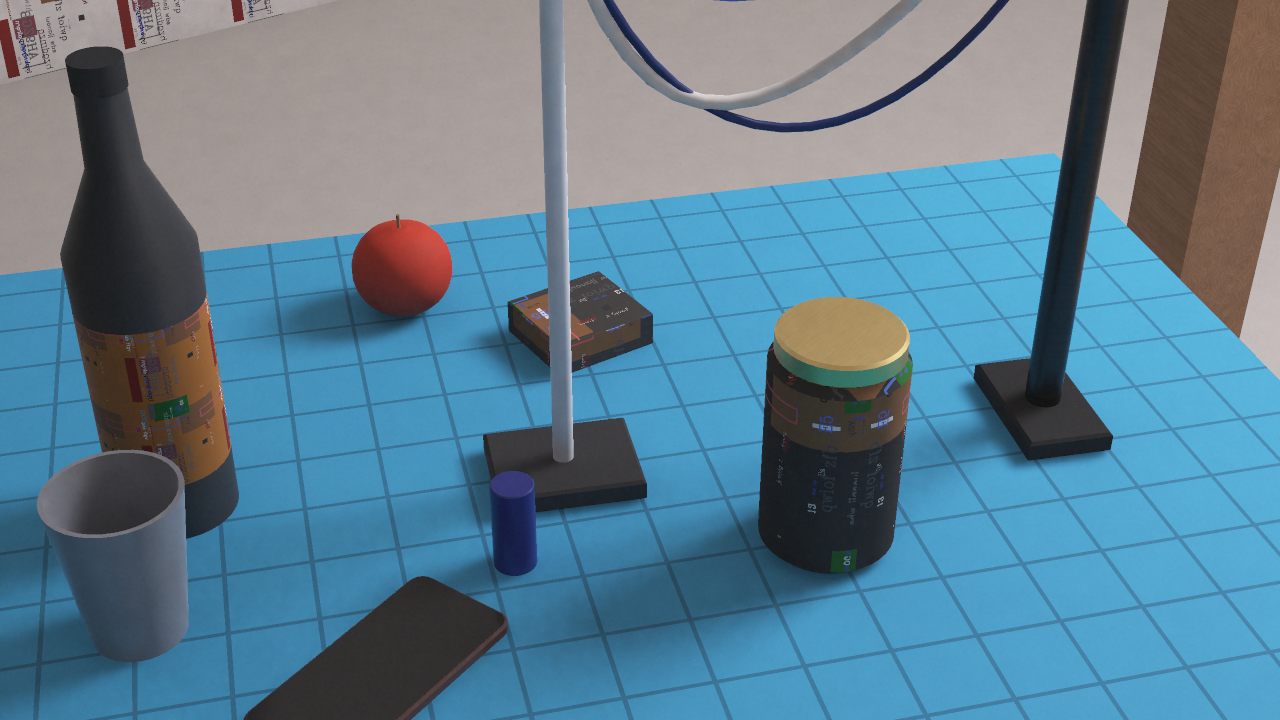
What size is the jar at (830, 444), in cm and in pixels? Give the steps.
Physical size ≈ 16.3 cm
Edge pixels: (816, 571), (847, 297)
Apparent size = √((847 - 816)² + (571 - 297)²) = 276 px
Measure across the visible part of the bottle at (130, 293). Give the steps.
Physical size ≈ 7.4 cm
Edge pixels: (71, 306), (203, 279)
Apparent size = √((203 - 71)² + (306 - 279)²) = 135 px
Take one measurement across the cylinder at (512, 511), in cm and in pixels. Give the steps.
Physical size ≈ 6.4 cm
Edge pixels: (511, 471), (515, 575)
Apparent size = √((515 - 511)² + (575 - 471)²) = 104 px
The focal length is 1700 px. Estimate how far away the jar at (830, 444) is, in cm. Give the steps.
Distance = focal length · physical size / apparent size = 1700 · 16.3 / 276 = 100.4 cm
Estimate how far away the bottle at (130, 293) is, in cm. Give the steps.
Distance = focal length · physical size / apparent size = 1700 · 7.4 / 135 = 93.2 cm
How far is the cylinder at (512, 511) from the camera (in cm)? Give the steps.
Distance = focal length · physical size / apparent size = 1700 · 6.4 / 104 = 104.6 cm
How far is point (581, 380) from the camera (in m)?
1.187
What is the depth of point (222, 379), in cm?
118.6
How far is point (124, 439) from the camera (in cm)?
100.0
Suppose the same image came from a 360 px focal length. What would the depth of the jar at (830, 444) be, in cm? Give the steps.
Distance = focal length · physical size / apparent size = 360 · 16.3 / 276 = 21.3 cm
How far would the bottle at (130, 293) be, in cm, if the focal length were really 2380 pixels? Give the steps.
Distance = focal length · physical size / apparent size = 2380 · 7.4 / 135 = 130.5 cm
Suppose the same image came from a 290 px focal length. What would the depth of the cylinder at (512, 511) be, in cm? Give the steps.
Distance = focal length · physical size / apparent size = 290 · 6.4 / 104 = 17.8 cm
